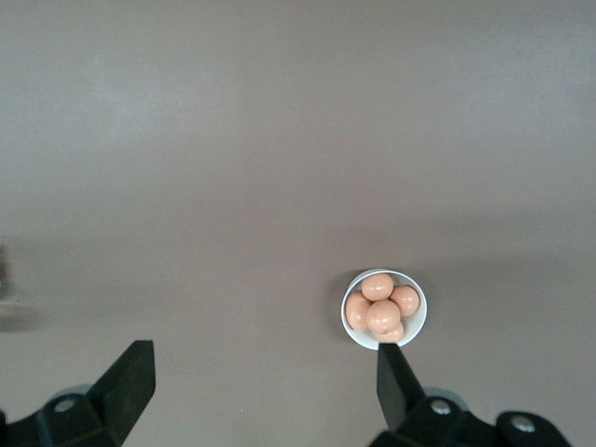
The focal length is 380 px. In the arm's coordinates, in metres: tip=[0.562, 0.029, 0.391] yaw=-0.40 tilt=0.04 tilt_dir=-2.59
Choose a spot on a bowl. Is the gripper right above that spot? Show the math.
Bowl: pixel (412, 322)
Going straight down, the gripper lands at: (291, 212)
Offset right in the image ≈ 0.169 m
Offset up in the image ≈ -0.151 m
Image right, in the arm's axes = (cos(yaw), sin(yaw)) = (cos(-0.40), sin(-0.40)) = (0.921, -0.389)
Image up, in the arm's axes = (-sin(yaw), cos(yaw)) = (0.389, 0.921)
Move = offset right * image right + offset up * image up = 0.169 * (0.921, -0.389) + (-0.151) * (0.389, 0.921) = (0.097, -0.205) m
Goal = tip + move = (0.562, 0.029) + (0.097, -0.205) = (0.659, -0.176) m
Distance to move = sqrt(0.097^2 + (-0.205)^2) = 0.227 m
Lined up (within 0.02 m)? 0.227 >= 0.02, so no
